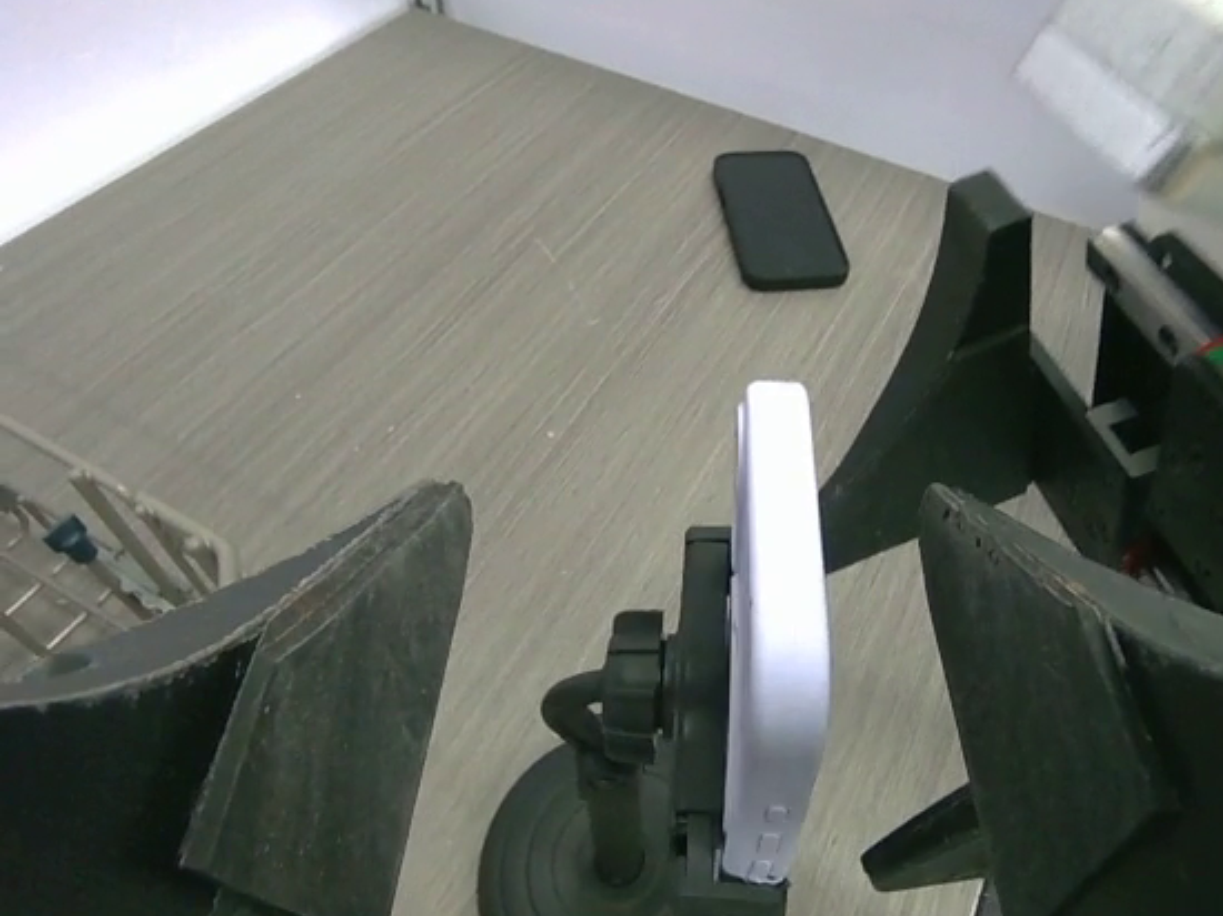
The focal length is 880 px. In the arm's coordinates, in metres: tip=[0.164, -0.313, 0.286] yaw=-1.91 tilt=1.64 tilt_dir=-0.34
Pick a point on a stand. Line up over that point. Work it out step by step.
Stand: at (574, 868)
Spot straight below the gripper: (687, 627)
Error right in the image ~ -0.039 m
Error up in the image ~ 0.015 m, after correcting for the viewing angle (in raw pixels, the point is below the landing spot)
Image right, in the arm's axes = (cos(yaw), sin(yaw)) = (cos(-1.91), sin(-1.91)) = (-0.333, -0.943)
Image up, in the arm's axes = (-sin(yaw), cos(yaw)) = (0.943, -0.333)
Move = error right * image right + error up * image up = -0.039 * (-0.333, -0.943) + 0.015 * (0.943, -0.333) = (0.027, 0.032) m
New position = tip + move = (0.164, -0.313) + (0.027, 0.032) = (0.191, -0.281) m
Length of the move = sqrt(0.027**2 + 0.032**2) = 0.042 m
Lined up before the move (within 0.02 m)? 0.042 >= 0.02, so no
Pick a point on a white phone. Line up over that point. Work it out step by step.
White phone: at (779, 723)
Spot straight below the gripper: (687, 627)
Error right in the image ~ 0.012 m
Error up in the image ~ -0.037 m
Image right, in the arm's axes = (cos(yaw), sin(yaw)) = (cos(-1.91), sin(-1.91)) = (-0.333, -0.943)
Image up, in the arm's axes = (-sin(yaw), cos(yaw)) = (0.943, -0.333)
Move = error right * image right + error up * image up = 0.012 * (-0.333, -0.943) + (-0.037) * (0.943, -0.333) = (-0.039, 0.001) m
New position = tip + move = (0.164, -0.313) + (-0.039, 0.001) = (0.125, -0.312) m
Length of the move = sqrt((-0.039)**2 + 0.001**2) = 0.039 m
Lined up before the move (within 0.02 m)? 0.039 >= 0.02, so no
